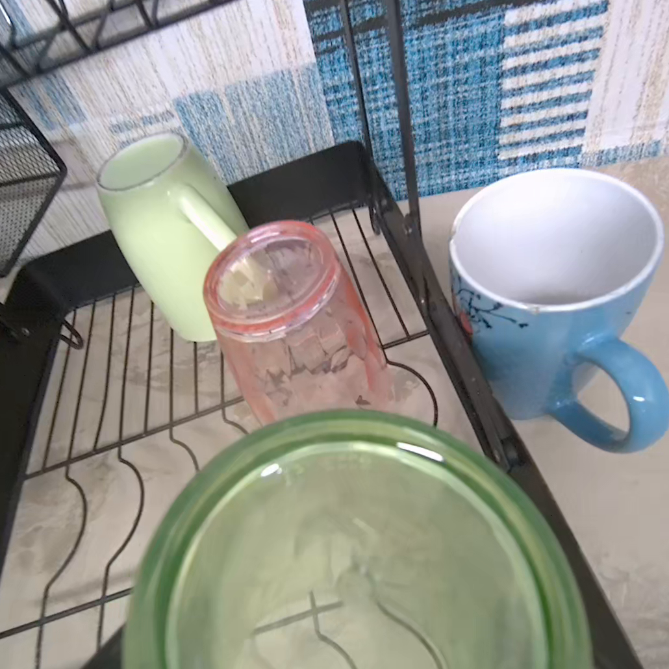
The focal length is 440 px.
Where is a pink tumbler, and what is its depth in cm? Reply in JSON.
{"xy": [298, 342], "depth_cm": 19.5}
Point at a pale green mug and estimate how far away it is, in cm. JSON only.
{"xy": [168, 204], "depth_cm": 24.5}
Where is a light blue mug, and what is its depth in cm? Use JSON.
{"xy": [558, 236], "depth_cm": 21.8}
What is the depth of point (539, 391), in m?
0.215
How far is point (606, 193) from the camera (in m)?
0.195
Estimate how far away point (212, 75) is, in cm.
35.9
